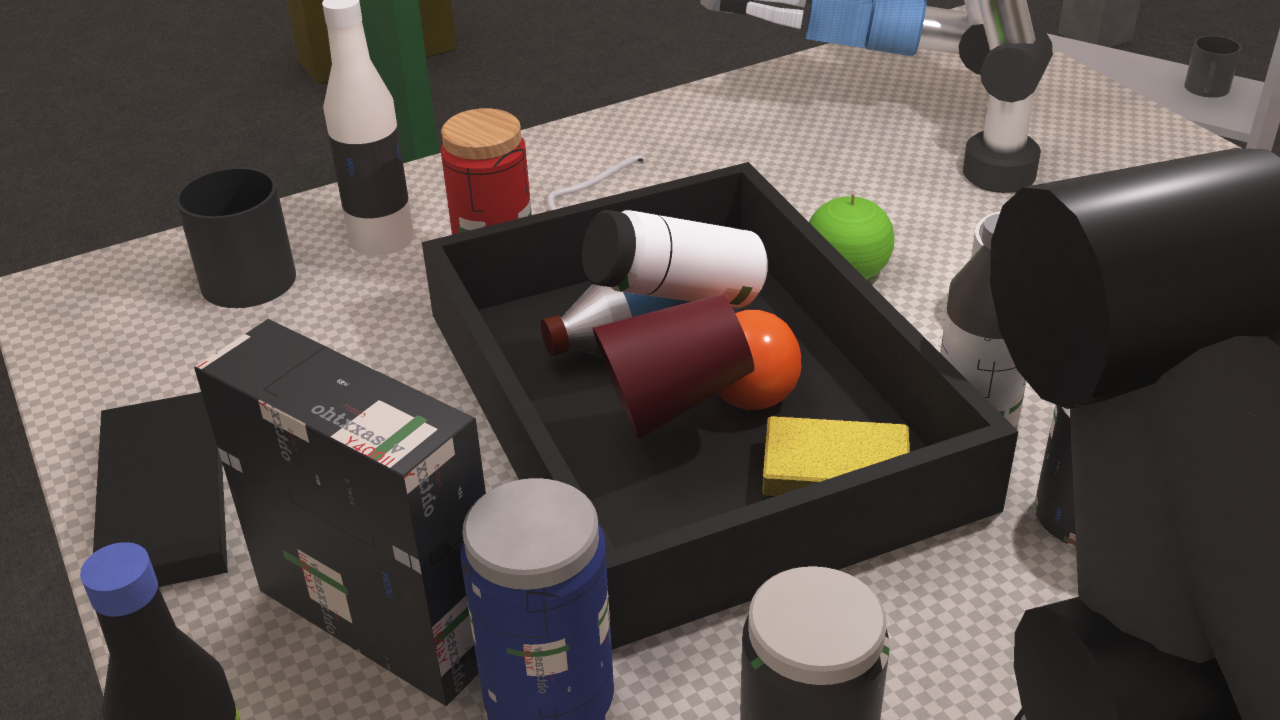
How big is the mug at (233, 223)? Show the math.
Actual size ≈ 12.5 cm
Endpoints: (220, 169), (254, 305)
Apparent size = sqrt((254 - 220)^2 + (305 - 169)^2) = 140 px
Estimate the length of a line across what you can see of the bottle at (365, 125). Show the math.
Actual size ≈ 5.8 cm
Endpoints: (328, 132), (395, 120)
Apparent size = sqrt((395 - 328)^2 + (132 - 120)^2) = 68 px
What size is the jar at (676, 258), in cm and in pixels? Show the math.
Actual size ≈ 14.2 cm
Endpoints: (583, 245), (766, 271)
Apparent size = sqrt((766 - 583)^2 + (271 - 245)^2) = 185 px
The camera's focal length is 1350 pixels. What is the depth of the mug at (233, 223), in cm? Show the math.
Depth = focal length * actual size / apparent size = 1350 * 12.5 / 140 = 120.5 cm
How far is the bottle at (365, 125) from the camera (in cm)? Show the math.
Depth = focal length * actual size / apparent size = 1350 * 5.8 / 68 = 115.1 cm
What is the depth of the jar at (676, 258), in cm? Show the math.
Depth = focal length * actual size / apparent size = 1350 * 14.2 / 185 = 103.6 cm
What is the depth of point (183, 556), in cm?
90.7
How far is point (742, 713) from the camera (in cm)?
77.0
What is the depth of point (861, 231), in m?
1.125
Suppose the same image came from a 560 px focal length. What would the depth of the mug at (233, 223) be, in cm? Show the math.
Depth = focal length * actual size / apparent size = 560 * 12.5 / 140 = 50.0 cm
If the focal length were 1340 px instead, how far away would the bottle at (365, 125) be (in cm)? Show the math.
Depth = focal length * actual size / apparent size = 1340 * 5.8 / 68 = 114.3 cm
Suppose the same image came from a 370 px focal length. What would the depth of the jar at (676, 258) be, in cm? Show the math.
Depth = focal length * actual size / apparent size = 370 * 14.2 / 185 = 28.4 cm
